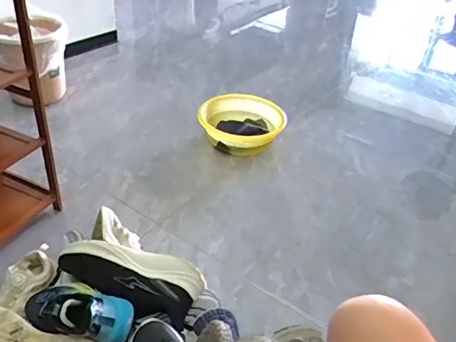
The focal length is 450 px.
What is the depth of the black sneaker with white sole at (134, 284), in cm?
87.2
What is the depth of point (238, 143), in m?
1.532
